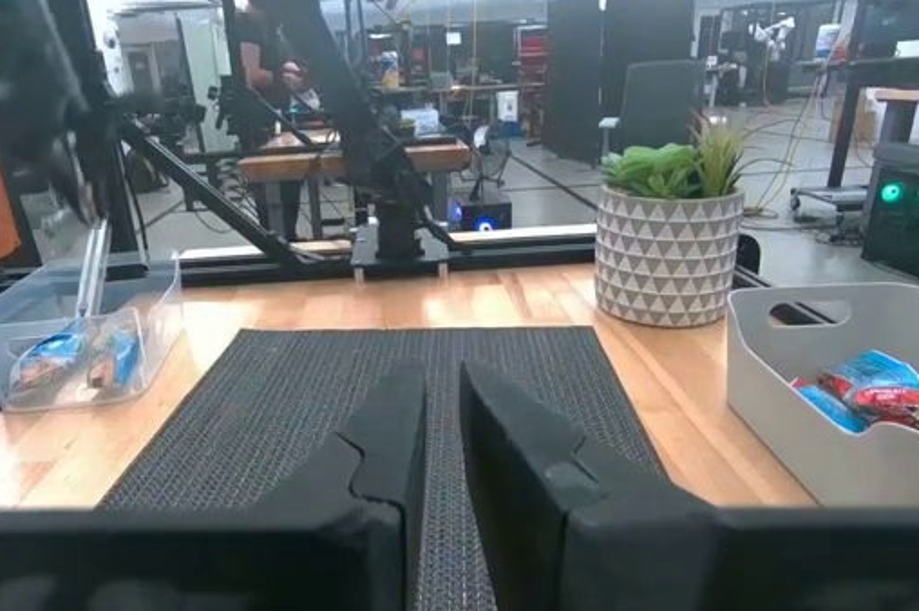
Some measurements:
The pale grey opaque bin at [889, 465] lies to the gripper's right.
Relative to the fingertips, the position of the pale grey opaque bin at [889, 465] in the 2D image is lower.
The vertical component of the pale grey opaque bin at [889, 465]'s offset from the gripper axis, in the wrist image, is 4.7 in down.
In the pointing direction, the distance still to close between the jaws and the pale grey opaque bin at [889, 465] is 5.3 in.
